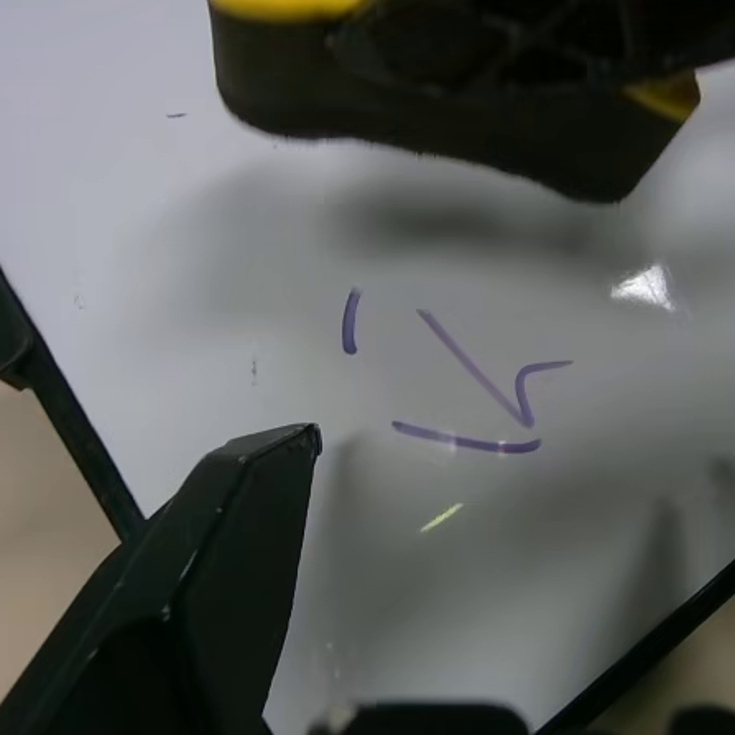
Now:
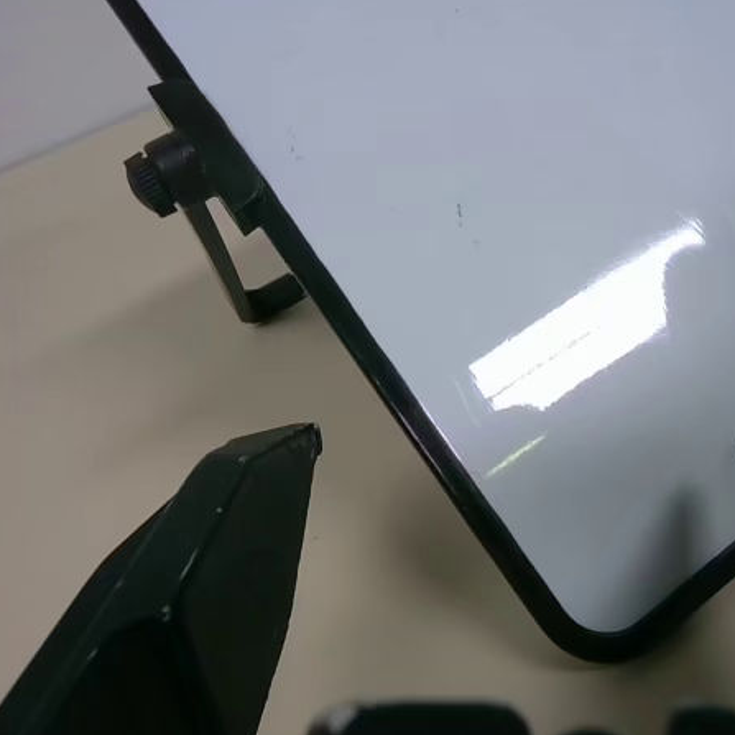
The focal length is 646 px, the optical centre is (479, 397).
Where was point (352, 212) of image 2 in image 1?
[133, 372]
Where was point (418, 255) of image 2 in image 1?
[201, 420]
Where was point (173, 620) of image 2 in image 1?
on the gripper
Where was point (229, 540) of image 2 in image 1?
on the gripper
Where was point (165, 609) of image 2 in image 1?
on the gripper
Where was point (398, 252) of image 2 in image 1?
[180, 417]
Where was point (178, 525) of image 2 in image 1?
on the gripper
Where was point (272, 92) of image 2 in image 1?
[59, 234]
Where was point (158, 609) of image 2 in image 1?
on the gripper
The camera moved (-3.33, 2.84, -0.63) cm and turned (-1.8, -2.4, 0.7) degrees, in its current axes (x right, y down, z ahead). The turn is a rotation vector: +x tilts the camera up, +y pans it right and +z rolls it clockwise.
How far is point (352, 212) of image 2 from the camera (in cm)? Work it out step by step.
Match in image 1: (133, 372)
Lens distortion: small
Corrected for the turn = (133, 372) rotated by (1.8, 2.4, -0.7) degrees = (166, 356)
Parallax in x = 166 - 352 = -186 px
Pixels from centre = 166 - 479 = -313 px
Depth = (focal length × move right - pixels from centre × move ahead) / parallax = (646 × (-3.33) - (-313) × (-0.63)) / (-186) = (-2151.18 - 197.19) / (-186) = -2348.37 / (-186) = 12.6 cm
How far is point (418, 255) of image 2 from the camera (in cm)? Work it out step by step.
Match in image 1: (201, 420)
Lens distortion: small
Corrected for the turn = (201, 420) rotated by (1.8, 2.4, -0.7) degrees = (233, 403)
Parallax in x = 233 - 418 = -185 px
Pixels from centre = 233 - 479 = -246 px
Depth = (focal length × move right - pixels from centre × move ahead) / parallax = (646 × (-3.33) - (-246) × (-0.63)) / (-185) = (-2151.18 - 154.98) / (-185) = -2306.16 / (-185) = 12.5 cm
